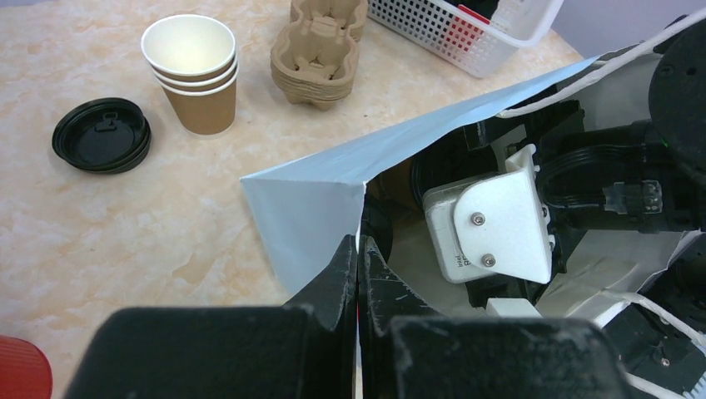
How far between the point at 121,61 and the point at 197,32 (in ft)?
0.547

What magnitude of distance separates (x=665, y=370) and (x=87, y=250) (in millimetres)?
644

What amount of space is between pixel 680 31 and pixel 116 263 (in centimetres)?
43.7

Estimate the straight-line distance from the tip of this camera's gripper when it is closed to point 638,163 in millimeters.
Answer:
134

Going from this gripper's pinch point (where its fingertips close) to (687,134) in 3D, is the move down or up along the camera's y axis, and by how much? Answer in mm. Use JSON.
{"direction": "up", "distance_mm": 39}

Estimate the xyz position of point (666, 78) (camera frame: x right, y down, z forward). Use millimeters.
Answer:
(96, -38, 111)

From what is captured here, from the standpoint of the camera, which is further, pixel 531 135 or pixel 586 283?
pixel 586 283

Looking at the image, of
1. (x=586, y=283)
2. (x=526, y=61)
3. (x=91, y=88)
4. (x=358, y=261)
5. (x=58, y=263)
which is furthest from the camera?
(x=526, y=61)

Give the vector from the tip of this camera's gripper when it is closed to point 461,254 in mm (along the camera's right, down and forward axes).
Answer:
(45, 5, 8)

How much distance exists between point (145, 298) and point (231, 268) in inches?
3.26

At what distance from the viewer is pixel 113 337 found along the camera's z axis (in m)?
0.032

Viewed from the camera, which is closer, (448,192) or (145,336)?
(145,336)

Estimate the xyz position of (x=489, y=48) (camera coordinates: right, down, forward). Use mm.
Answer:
(194, -225, 531)

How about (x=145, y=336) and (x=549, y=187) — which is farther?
(x=549, y=187)

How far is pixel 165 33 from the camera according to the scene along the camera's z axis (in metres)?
0.371

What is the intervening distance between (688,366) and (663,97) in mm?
479

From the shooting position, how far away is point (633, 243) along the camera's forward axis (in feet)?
0.678

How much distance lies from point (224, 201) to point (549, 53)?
655 millimetres

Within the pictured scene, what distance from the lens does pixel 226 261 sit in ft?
1.243

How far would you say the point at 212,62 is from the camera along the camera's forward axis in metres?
0.417

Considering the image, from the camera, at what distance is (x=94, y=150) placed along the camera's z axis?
39.0 centimetres

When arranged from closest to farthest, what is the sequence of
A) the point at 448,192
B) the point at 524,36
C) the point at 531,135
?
the point at 448,192 → the point at 531,135 → the point at 524,36

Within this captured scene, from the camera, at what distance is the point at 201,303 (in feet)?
1.160

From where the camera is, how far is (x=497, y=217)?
14.9cm

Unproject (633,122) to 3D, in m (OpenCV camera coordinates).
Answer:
(0.130, -0.036, 0.168)

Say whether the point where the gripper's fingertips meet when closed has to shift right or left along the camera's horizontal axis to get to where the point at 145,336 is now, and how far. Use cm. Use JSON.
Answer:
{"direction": "left", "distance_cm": 1.9}

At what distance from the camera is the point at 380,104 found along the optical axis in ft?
1.741
